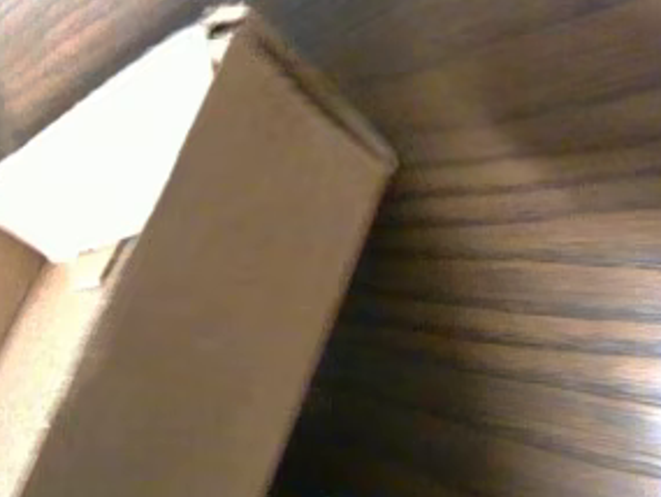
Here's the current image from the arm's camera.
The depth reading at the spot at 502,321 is 13.0 cm.
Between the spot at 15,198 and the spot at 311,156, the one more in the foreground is the spot at 311,156.
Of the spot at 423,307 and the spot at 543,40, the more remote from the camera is the spot at 423,307.
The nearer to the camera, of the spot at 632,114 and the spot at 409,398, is the spot at 632,114.
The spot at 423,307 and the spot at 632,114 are 5.3 cm apart.
